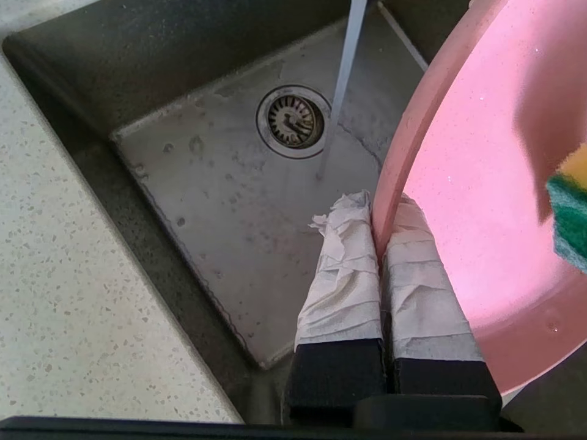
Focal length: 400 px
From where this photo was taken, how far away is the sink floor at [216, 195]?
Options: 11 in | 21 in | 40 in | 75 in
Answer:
21 in
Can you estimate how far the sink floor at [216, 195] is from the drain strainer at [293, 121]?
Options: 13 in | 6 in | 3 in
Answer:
6 in
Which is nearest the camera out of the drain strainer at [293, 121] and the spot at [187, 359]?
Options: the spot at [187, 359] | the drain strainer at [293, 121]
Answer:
the spot at [187, 359]
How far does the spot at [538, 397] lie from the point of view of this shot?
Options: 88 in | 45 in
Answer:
45 in
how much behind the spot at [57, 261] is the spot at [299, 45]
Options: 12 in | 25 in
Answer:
12 in
